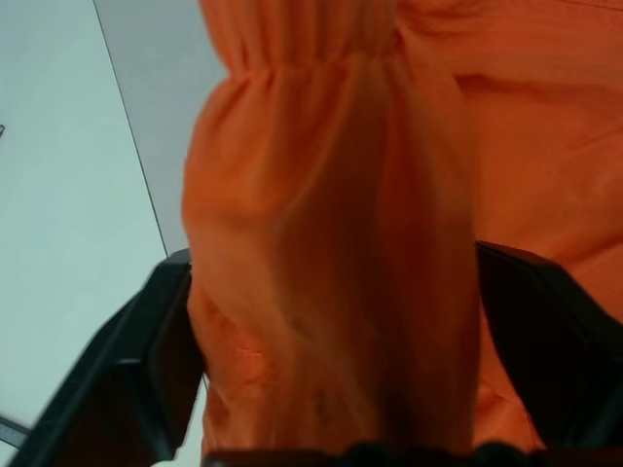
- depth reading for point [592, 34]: 17.9 centimeters
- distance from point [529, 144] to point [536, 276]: 14.0 centimeters
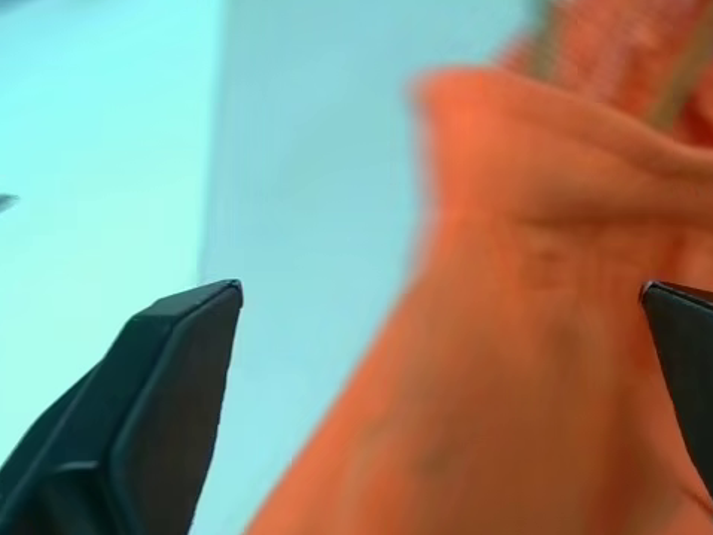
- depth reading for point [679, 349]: 9.3 centimeters
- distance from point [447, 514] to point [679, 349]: 9.0 centimeters
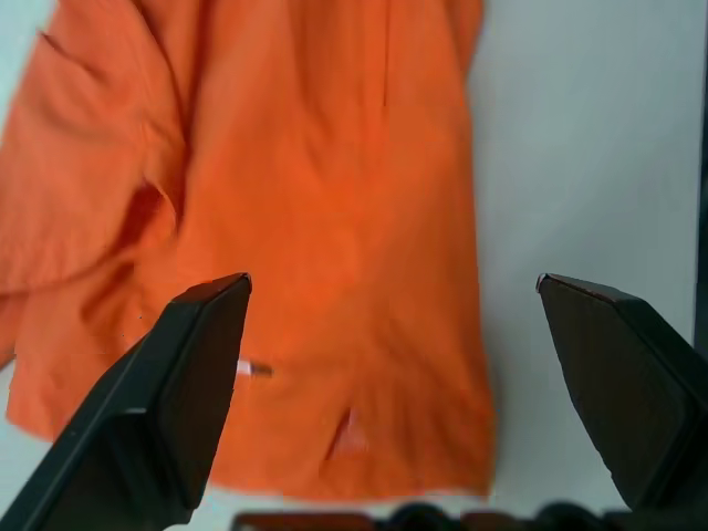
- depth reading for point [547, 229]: 15.6 centimeters
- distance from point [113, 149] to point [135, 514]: 19.6 centimeters
